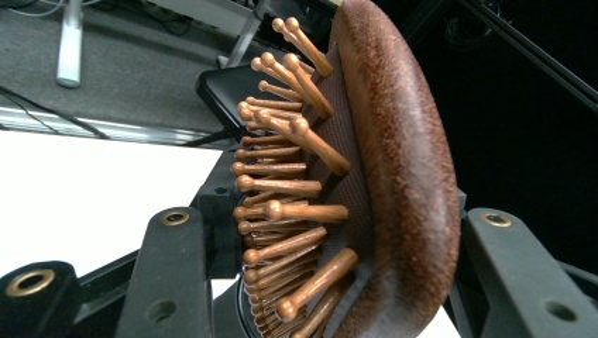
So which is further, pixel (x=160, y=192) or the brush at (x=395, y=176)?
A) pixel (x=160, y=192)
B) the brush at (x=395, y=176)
A)
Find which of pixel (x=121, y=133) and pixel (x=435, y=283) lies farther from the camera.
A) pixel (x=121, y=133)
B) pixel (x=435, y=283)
A)
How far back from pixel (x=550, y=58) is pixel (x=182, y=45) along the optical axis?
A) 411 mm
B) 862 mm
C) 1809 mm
B)
